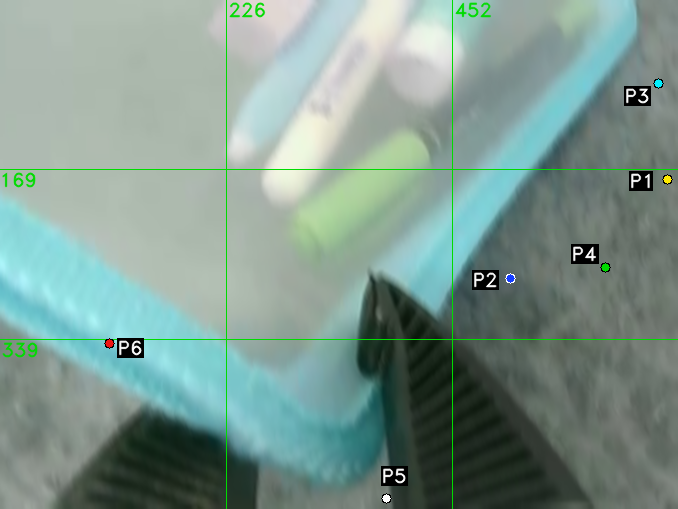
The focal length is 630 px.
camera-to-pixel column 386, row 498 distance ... 181 mm
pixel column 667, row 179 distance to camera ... 201 mm
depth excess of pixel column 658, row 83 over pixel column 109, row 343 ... 108 mm
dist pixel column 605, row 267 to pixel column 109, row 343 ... 153 mm
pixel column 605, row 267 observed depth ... 195 mm
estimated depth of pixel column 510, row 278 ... 191 mm
